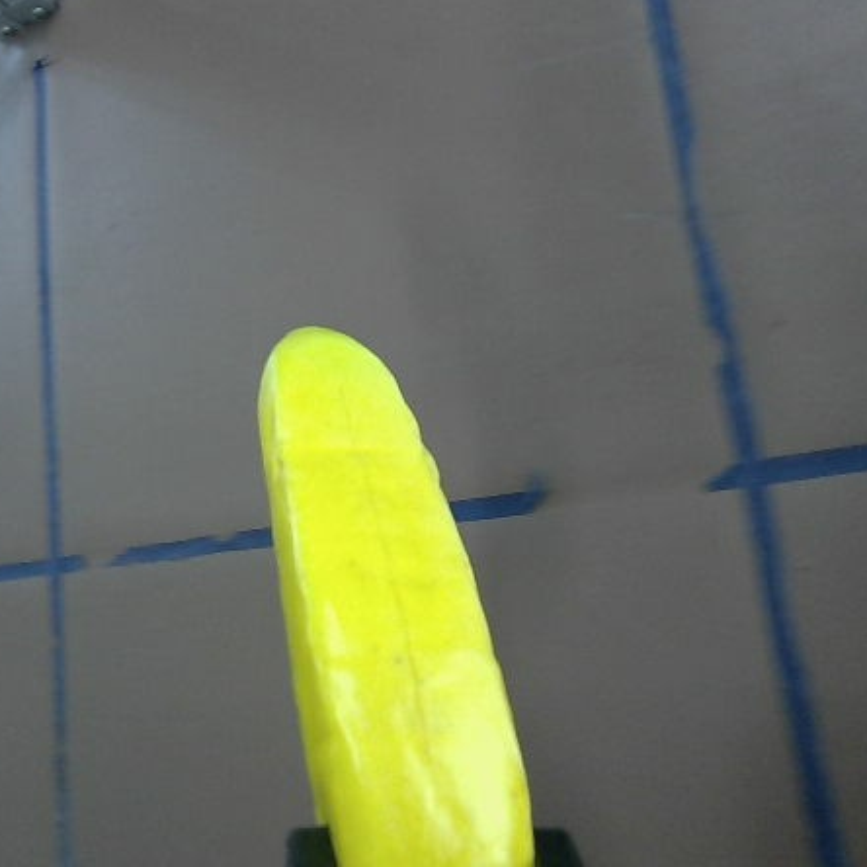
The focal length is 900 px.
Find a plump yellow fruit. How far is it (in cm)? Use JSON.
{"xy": [409, 729], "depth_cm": 12.2}
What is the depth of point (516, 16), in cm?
43.6
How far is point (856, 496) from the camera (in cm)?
32.9
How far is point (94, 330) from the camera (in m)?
0.575
